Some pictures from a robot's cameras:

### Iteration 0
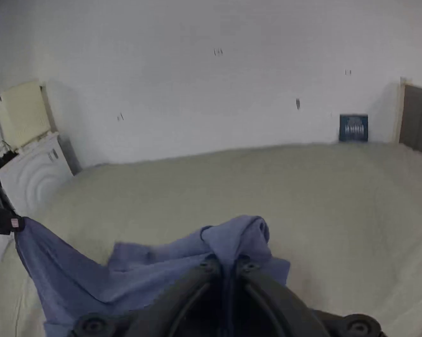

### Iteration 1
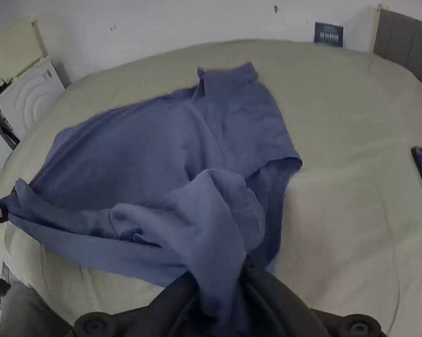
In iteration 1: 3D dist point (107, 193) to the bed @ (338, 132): 0.367m.
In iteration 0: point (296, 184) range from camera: 0.506m.
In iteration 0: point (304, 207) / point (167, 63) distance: 0.855m.
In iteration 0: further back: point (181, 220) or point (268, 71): Point (268, 71).
